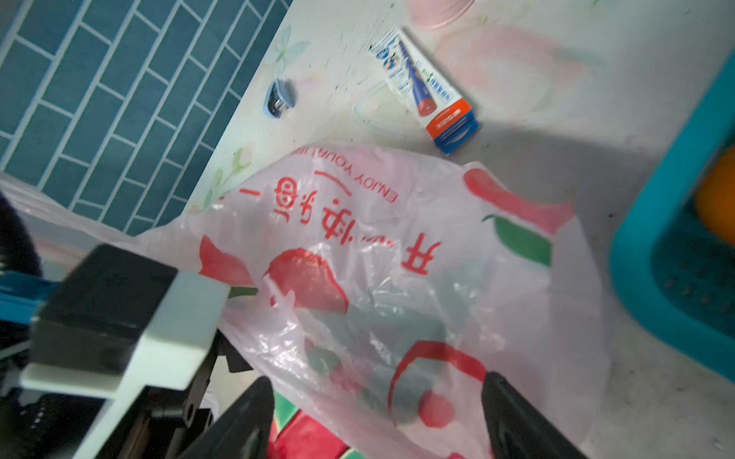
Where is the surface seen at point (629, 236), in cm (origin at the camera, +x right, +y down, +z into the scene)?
(11.7, -0.2, 11.8)

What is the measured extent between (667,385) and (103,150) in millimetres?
773

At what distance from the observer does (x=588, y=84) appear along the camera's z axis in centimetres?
23.6

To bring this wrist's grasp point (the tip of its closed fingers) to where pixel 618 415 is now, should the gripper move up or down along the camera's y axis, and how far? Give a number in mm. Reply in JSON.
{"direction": "down", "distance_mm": 62}

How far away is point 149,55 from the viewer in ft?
1.487

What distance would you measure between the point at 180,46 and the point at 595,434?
75.1 centimetres

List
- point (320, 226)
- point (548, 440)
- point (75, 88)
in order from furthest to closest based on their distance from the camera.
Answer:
point (75, 88), point (320, 226), point (548, 440)

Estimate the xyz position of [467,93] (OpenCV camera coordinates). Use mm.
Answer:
(105, -155, 290)

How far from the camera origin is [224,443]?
0.065 meters

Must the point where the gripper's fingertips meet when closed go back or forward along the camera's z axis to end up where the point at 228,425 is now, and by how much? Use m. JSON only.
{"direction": "back", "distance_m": 0.025}

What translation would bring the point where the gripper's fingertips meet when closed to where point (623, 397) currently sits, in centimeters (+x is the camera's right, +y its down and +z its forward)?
(17.4, 5.2, 8.5)

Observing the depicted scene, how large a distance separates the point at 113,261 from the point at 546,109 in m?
0.324

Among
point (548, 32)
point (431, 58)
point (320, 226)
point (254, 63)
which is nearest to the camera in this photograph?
point (320, 226)

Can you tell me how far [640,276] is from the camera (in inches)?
4.47

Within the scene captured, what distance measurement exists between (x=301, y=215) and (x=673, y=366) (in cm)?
26.3

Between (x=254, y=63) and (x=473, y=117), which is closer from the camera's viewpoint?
(x=473, y=117)

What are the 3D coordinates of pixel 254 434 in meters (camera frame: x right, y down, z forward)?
(-0.037, 0.056, 0.080)

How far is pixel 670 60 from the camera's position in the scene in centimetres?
21.3

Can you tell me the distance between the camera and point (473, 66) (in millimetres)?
295

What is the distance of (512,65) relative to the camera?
274 millimetres

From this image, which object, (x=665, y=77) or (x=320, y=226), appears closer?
(x=320, y=226)

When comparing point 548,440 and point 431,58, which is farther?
point 431,58

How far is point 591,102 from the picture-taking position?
9.11 inches

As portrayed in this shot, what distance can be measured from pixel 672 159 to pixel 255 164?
48.4 cm

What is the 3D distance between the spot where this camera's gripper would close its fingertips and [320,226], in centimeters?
9.0

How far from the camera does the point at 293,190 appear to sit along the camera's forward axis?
171 mm

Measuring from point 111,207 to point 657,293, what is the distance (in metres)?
0.741
